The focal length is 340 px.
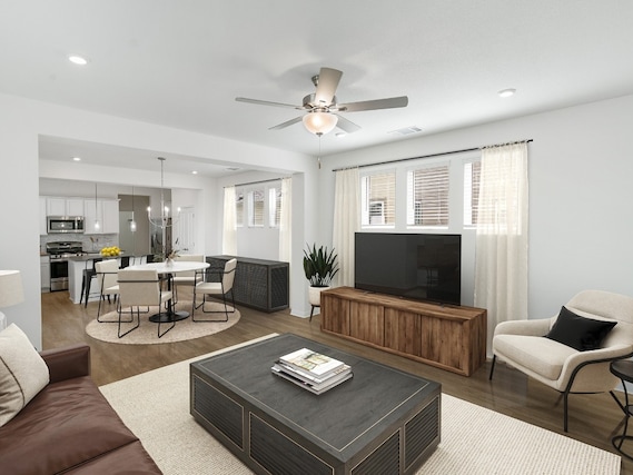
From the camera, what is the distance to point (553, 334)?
322 centimetres

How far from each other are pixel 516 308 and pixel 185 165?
5.80m

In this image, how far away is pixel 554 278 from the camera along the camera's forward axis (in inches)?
144

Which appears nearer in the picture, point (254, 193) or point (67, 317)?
point (67, 317)

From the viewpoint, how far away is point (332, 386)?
2251mm

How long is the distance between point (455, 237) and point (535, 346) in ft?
4.42

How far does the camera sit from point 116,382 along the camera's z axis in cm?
320

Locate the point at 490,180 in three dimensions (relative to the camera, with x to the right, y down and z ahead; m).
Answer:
(1.98, -0.65, 4.00)

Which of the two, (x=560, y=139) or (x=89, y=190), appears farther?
(x=89, y=190)

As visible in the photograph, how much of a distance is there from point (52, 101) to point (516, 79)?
13.5 ft

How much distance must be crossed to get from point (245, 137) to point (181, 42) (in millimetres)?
2393

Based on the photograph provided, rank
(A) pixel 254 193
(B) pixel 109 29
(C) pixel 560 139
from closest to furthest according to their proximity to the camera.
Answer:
(B) pixel 109 29 → (C) pixel 560 139 → (A) pixel 254 193

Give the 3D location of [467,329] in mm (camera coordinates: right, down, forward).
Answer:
(1527, 938, 3523)

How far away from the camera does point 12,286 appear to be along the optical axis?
99.4 inches

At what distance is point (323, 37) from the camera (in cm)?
212

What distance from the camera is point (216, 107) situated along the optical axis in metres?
3.35

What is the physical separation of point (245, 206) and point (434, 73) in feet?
17.7

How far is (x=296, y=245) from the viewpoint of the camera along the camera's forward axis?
5.80 meters

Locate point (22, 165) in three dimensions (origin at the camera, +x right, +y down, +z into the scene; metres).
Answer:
(-2.68, -0.66, 2.98)

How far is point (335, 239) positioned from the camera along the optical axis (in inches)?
219

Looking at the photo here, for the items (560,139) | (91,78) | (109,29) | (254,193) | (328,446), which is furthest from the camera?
(254,193)

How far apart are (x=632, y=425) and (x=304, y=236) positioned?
4.20 metres
